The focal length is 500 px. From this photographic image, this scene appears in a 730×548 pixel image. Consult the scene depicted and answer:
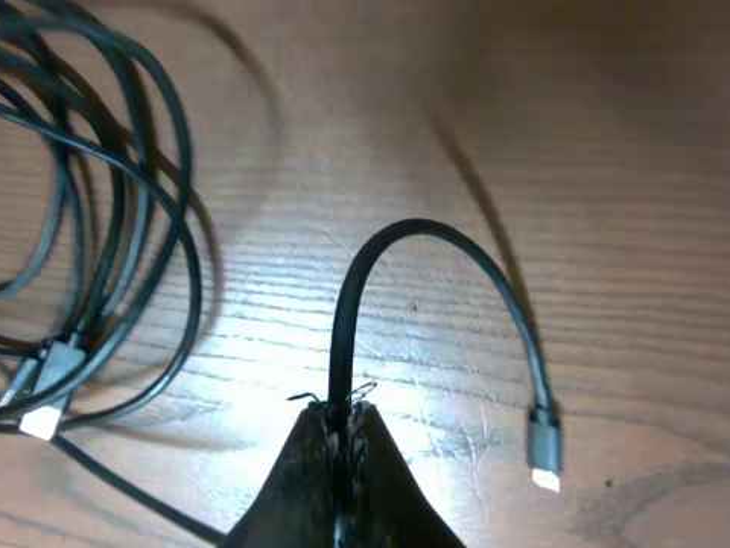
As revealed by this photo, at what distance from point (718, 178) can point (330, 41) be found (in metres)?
0.134

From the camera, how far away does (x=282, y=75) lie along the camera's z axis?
16.9 cm

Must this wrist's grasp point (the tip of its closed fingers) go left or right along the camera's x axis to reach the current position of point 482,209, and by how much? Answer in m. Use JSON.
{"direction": "right", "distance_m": 0.048}

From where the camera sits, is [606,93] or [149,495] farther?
[149,495]

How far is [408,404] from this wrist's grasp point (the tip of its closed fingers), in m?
0.101

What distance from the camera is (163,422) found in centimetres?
20.3

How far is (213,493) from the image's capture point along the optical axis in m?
0.209

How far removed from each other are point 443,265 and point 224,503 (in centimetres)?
13.8

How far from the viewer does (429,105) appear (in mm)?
168

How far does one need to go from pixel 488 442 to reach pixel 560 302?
0.196 ft

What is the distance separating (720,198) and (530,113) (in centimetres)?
6.7

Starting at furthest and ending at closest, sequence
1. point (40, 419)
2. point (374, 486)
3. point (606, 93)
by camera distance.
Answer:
1. point (40, 419)
2. point (606, 93)
3. point (374, 486)

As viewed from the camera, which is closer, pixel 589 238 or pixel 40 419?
pixel 589 238

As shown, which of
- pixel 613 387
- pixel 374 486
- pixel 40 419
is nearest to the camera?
pixel 374 486

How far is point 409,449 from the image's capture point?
19.6cm

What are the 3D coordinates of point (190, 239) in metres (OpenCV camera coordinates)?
(-0.067, -0.013, 0.184)

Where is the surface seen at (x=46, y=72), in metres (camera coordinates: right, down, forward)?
(-0.119, -0.075, 0.174)

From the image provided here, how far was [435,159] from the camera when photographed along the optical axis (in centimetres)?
17.1

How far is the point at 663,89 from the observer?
0.529 ft

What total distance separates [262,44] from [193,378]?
0.427 ft

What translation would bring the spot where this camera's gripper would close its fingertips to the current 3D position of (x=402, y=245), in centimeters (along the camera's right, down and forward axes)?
(2.0, -4.5, 8.4)

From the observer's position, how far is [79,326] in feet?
0.638

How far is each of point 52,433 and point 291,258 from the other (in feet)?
0.451

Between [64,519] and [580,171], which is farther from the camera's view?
[64,519]

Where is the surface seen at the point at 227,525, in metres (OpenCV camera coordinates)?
(-0.060, 0.110, 0.212)

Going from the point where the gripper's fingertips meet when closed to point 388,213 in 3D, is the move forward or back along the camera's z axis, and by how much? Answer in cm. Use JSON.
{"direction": "forward", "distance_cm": 8.2}

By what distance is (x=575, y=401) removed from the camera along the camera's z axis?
186mm
